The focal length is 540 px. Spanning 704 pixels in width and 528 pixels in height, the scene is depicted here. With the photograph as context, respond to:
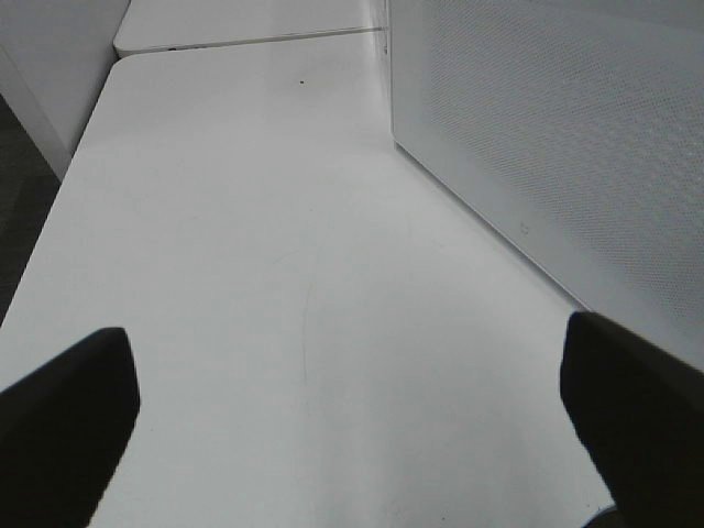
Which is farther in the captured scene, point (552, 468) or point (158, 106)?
point (158, 106)

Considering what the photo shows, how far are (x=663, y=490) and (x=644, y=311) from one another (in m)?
0.290

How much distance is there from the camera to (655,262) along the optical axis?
319mm

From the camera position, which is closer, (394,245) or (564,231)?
(564,231)

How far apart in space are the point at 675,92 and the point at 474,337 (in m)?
0.206

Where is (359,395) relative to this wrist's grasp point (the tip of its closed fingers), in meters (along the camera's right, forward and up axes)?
(0.006, 0.255, -0.076)

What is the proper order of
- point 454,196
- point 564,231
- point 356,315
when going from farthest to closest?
1. point 454,196
2. point 356,315
3. point 564,231

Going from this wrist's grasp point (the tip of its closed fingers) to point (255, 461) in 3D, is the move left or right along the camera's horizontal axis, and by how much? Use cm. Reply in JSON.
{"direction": "left", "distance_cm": 6.1}

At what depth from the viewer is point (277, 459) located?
35.3cm

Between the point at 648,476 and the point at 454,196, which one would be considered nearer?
the point at 648,476

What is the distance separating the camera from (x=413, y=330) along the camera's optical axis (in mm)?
406

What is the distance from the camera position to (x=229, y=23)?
0.744 meters

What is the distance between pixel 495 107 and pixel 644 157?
0.384 ft

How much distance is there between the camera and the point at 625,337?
105mm

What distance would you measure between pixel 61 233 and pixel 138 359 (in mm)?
174

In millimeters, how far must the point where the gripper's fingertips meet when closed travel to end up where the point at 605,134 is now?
256

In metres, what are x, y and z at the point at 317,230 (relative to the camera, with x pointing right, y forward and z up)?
(-0.029, 0.481, 0.008)

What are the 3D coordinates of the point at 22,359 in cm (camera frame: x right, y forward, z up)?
(-25.2, 42.2, -9.2)

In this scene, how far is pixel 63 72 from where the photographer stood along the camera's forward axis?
594 mm

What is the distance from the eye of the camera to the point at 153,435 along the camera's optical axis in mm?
372

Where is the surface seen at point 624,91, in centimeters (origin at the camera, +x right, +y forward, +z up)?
(14.4, 28.7, 7.8)

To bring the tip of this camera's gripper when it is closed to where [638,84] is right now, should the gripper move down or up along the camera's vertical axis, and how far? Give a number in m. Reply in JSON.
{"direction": "up", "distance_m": 0.111}

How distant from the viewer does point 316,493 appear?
13.26 inches

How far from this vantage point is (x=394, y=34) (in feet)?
1.503

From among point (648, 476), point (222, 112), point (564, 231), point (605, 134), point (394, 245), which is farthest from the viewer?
point (222, 112)

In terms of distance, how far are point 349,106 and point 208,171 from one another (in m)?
0.169

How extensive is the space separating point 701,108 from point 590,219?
108 millimetres
